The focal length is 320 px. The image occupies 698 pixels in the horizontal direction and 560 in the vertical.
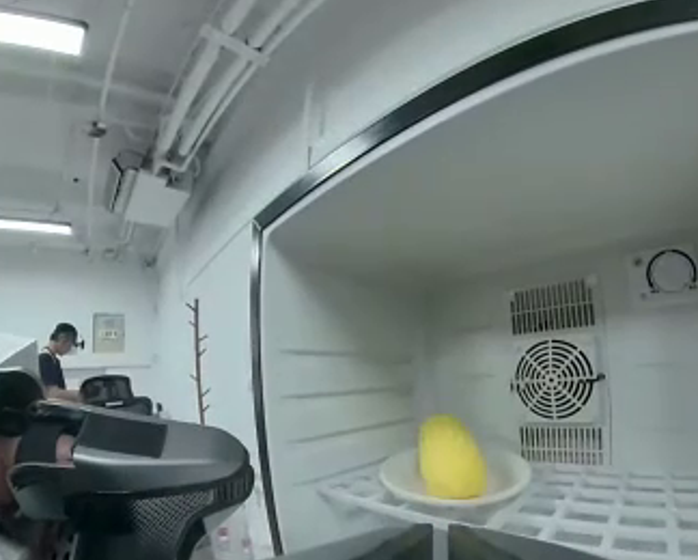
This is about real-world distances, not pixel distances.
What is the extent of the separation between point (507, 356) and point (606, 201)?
187 millimetres

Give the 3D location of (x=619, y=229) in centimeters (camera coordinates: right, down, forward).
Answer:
(22.8, -5.8, 22.8)

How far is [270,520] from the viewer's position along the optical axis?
25.1 centimetres

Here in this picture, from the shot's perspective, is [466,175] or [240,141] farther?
[240,141]

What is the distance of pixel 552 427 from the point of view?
254 mm

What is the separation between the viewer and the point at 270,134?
2.265 metres

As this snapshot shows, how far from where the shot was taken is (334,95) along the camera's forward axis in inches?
68.34

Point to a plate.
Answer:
[498,483]

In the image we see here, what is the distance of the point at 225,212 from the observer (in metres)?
2.670

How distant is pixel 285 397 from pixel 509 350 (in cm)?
23.2

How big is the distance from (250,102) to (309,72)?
2.622 ft

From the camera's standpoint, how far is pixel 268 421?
10.51 inches

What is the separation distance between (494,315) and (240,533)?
1.907m

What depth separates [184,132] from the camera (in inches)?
93.68

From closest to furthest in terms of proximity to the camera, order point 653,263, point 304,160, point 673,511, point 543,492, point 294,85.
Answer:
point 673,511, point 543,492, point 653,263, point 304,160, point 294,85

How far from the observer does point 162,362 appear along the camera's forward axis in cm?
394.4

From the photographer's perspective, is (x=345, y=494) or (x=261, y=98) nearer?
(x=345, y=494)

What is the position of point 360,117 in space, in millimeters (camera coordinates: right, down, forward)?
(29, -741, 1505)
